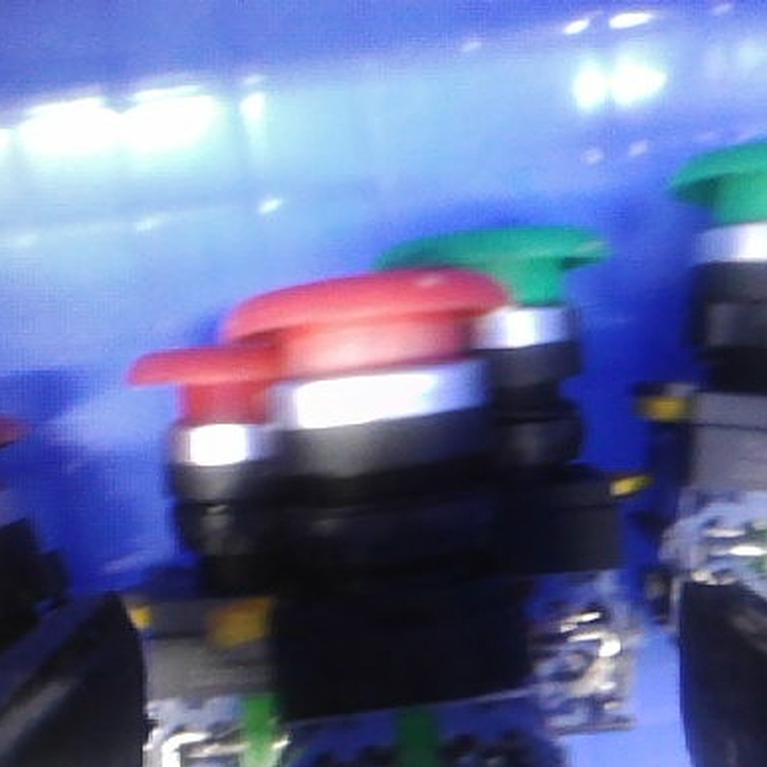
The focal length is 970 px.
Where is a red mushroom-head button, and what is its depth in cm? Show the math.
Location: (395, 318)
Endpoints: (233, 339), (500, 306)
Span in pixels = √((500 − 233)² + (339 − 306)²) = 269 px
Real span ≈ 3.5 cm
Depth = focal length × real span / span in pixels = 970 × 3.5 / 269 = 12.6 cm
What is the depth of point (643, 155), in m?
0.177
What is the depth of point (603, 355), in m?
0.176
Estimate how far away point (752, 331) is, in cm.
15.0
